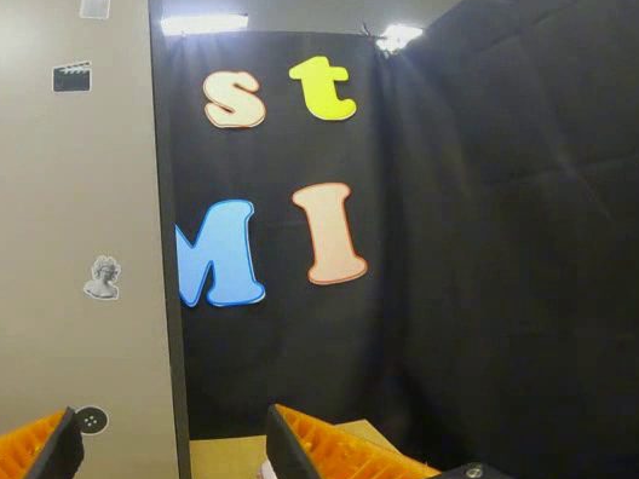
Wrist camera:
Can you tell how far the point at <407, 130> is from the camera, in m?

I'd estimate 1.185 m.

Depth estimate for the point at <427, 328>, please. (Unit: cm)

Roughly 102.3 cm from the viewpoint.

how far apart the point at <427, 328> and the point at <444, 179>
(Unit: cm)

Somewhere around 45.0 cm.

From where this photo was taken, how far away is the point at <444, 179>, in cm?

About 105.2 cm.

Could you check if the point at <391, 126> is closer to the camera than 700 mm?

no

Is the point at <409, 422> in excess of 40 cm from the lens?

yes

